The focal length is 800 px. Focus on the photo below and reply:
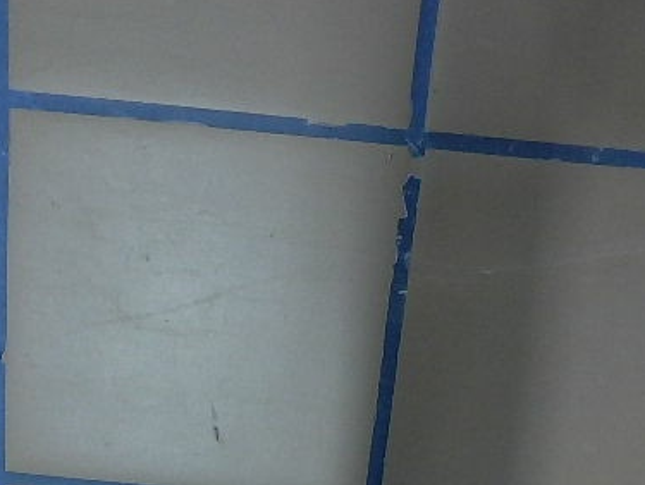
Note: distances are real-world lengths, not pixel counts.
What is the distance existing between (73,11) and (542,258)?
30.5cm

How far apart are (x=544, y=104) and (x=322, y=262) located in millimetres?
156

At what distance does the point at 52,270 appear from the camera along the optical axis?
479mm

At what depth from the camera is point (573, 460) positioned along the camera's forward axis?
0.498 meters

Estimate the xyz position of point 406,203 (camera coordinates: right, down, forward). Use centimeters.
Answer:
(4.9, -2.2, 47.1)

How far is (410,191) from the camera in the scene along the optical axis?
0.470 meters

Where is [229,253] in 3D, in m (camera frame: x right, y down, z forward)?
(-0.056, 0.007, 0.477)

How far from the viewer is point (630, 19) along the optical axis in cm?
45.3

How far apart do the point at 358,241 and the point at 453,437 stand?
0.456 ft

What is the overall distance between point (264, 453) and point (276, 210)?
15.5 cm

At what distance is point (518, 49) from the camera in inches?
17.96

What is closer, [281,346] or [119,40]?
[119,40]

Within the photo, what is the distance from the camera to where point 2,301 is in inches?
19.01

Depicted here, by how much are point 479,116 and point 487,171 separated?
0.032 m

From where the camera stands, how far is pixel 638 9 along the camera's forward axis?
45.2cm

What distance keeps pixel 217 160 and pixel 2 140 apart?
4.92 inches

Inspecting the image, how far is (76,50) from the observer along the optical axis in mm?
458

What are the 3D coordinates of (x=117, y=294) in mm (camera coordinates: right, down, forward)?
(-124, 32, 482)

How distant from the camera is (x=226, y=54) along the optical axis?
45.8 centimetres

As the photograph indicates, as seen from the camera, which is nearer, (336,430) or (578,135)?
(578,135)
